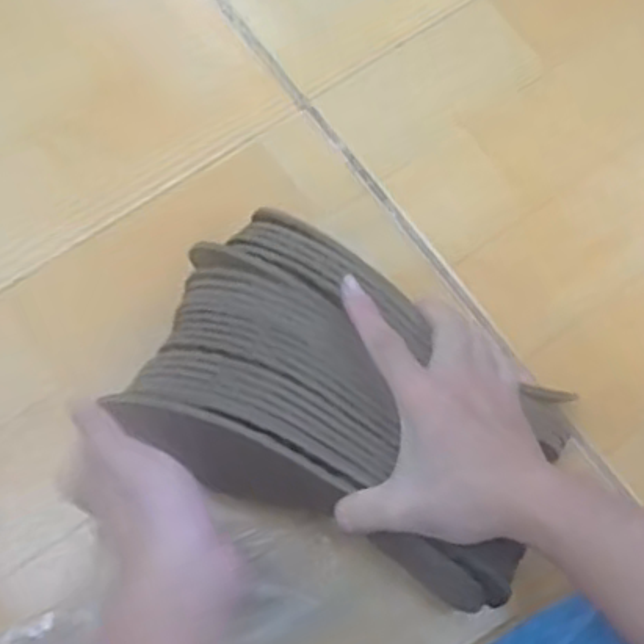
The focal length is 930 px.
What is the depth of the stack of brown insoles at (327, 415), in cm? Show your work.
Edge pixels: (132, 378), (512, 594)
True span ≈ 24.1 cm
Span in pixels = sqrt((512 - 132)^2 + (594 - 378)^2) = 437 px
Distance = focal length * true span / span in pixels = 930 * 24.1 / 437 = 51.3 cm
